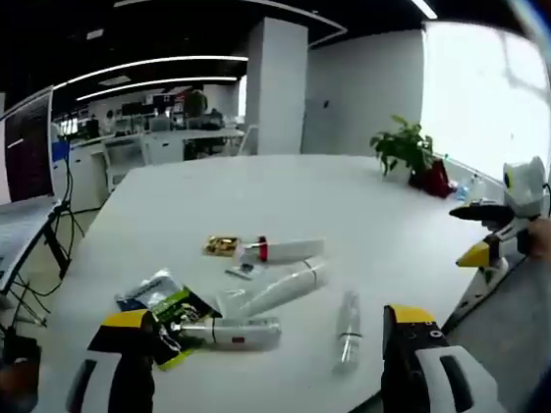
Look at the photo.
Is point [222, 183] more distant from the camera than 40 centimetres? (Y/N)
=> Y
Along the viewing direction, how far away is point [303, 164], in cm? Say it as you would aloud.
=> one hundred eleven centimetres
From where this photo was taken, how far away is point [283, 42], in cm? Say it as you would aloud.
=> two hundred thirty-four centimetres
Could you tell me how far apart point [287, 48] and point [303, 164] really are, in cm? Say it as you would aloud.
=> two hundred forty-five centimetres
What's the depth to point [275, 78], in cm? Say it as you would aloud.
=> two hundred fifty-eight centimetres
Please tell me whether point [144, 205] or point [287, 48] is farther from the camera.
=> point [287, 48]
So how far is point [222, 183] from point [283, 42], in cm? Say it as you would aloud.
=> two hundred eighty-two centimetres
